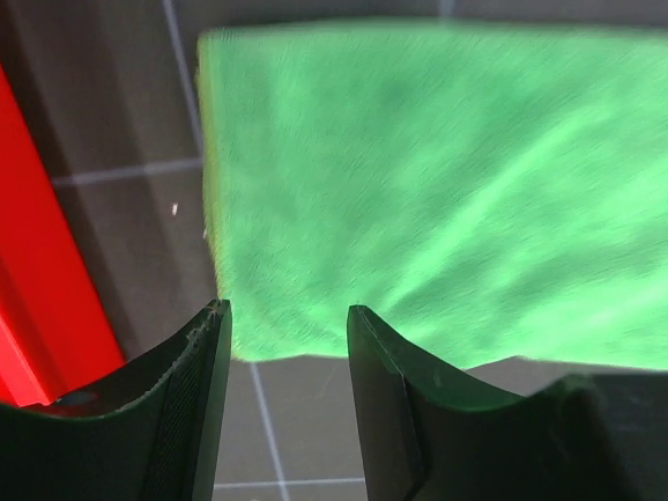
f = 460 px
Q1. From the tips of the fingers, how far forward along the approach axis is the towel at column 425, row 188 (centimeters)? Tell me briefly.
A1. Approx. 6.5 centimeters.

Q2. What lateral offset do the fingertips have to make up to be aligned with the towel at column 425, row 188 (centimeters)? Tell me briefly.
A2. It's 5.8 centimeters right.

